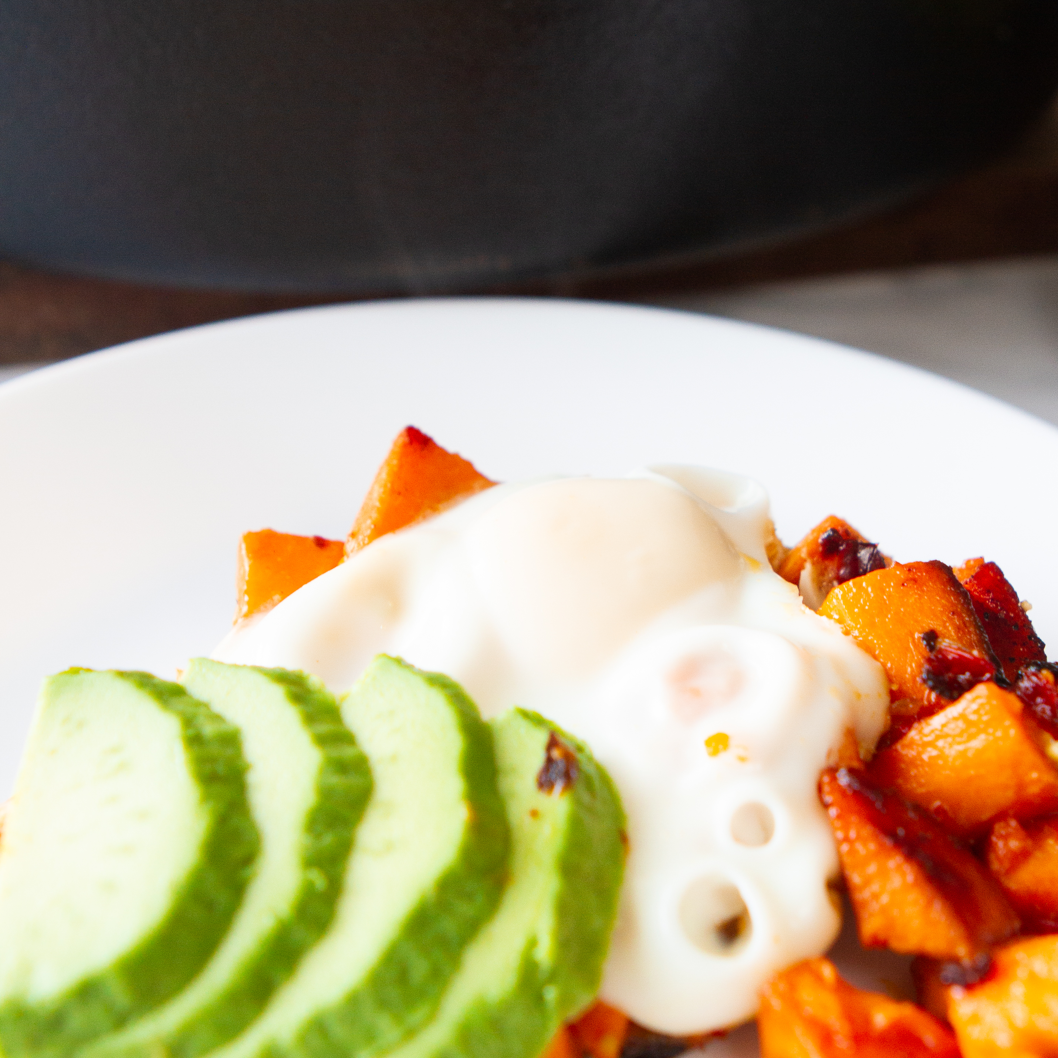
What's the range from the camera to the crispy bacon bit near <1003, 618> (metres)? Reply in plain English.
I'd say 0.321 m.

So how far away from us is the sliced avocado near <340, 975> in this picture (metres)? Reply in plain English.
I'd estimate 0.258 m.

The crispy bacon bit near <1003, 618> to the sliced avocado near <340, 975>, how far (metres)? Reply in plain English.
Looks like 0.111 m.

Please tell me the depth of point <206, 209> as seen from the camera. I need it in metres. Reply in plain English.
Around 0.394 m.

